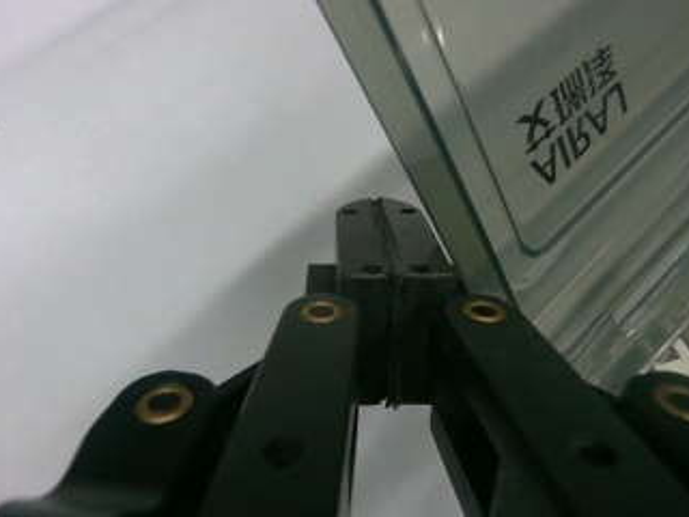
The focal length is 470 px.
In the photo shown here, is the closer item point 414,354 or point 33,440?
point 414,354

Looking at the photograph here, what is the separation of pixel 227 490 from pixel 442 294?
0.051 metres

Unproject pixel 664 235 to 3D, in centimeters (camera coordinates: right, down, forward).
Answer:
(8.3, -0.6, 12.1)

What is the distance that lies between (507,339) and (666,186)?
0.299 ft

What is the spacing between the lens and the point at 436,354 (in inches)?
3.29

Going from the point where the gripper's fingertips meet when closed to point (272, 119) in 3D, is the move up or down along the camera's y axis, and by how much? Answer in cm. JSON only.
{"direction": "up", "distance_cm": 3.7}

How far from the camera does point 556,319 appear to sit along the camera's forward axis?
4.35 inches

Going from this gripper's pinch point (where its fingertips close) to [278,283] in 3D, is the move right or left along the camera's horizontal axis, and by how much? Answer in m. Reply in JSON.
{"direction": "left", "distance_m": 0.022}

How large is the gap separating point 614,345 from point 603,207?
0.120 ft

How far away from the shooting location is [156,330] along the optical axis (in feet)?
0.394

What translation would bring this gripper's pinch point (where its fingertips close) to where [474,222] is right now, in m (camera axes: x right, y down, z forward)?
(0.027, -0.004, 0.006)

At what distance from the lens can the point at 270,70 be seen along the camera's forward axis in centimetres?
14.7

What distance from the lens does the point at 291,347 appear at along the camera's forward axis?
6.8 centimetres

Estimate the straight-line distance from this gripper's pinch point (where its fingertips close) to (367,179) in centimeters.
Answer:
3.4

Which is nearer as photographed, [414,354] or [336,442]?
[336,442]

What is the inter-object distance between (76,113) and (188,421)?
4.75 inches

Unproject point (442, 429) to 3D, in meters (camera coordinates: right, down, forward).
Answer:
(0.017, 0.029, 0.080)

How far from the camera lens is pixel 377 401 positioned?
86mm

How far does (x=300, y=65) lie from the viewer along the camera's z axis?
5.82 inches

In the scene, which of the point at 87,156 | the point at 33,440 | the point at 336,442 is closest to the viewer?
the point at 336,442

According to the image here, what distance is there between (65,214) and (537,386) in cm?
12.7

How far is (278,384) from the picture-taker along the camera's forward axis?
6.1 cm

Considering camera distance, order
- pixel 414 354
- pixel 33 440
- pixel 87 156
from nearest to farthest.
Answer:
pixel 414 354 < pixel 33 440 < pixel 87 156

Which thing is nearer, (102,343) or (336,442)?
(336,442)

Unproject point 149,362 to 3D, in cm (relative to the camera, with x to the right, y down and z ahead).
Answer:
(-4.9, 2.6, 11.7)

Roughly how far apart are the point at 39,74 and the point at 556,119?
0.154 metres

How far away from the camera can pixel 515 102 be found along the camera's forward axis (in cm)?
12.4
